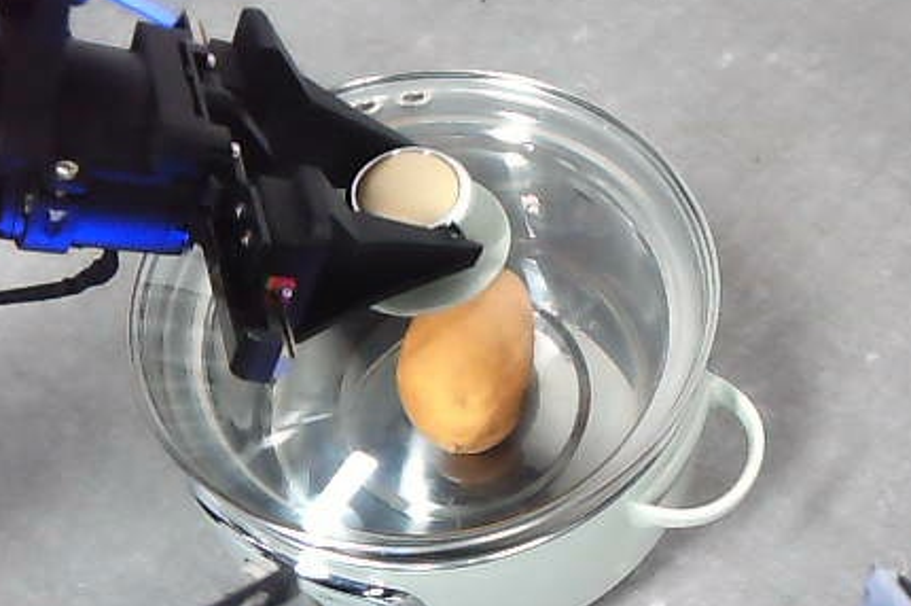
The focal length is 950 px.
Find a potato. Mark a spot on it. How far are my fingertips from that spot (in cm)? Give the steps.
Where the fingertips would meet: pixel (586, 590), depth ≈ 13.4 cm
Potato: pixel (465, 371), depth ≈ 43.2 cm
Ahead = object depth - fingertip depth = 43.2 - 13.4 = 29.8 cm
Right of the fingertips ≈ -5.5 cm
Down from the fingertips ≈ -4.1 cm
Straight-line distance = √(ahead² + right² + down²) = √(29.8² + (-5.5)² + (-4.1)²) = 30.6 cm
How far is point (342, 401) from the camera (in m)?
0.491
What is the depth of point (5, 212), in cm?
30.8
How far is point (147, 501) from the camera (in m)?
0.518
